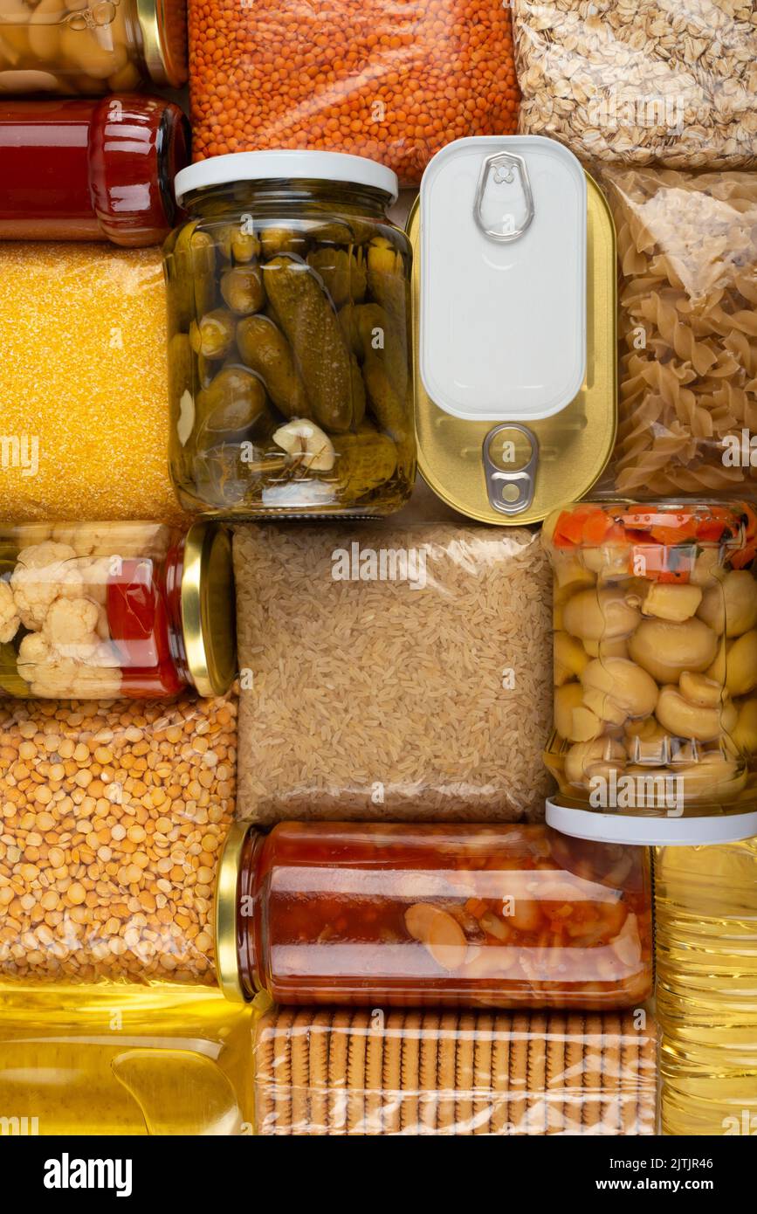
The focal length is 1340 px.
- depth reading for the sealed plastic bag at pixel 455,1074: 20.1 in
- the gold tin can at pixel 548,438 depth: 21.1 in
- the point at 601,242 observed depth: 21.1 in
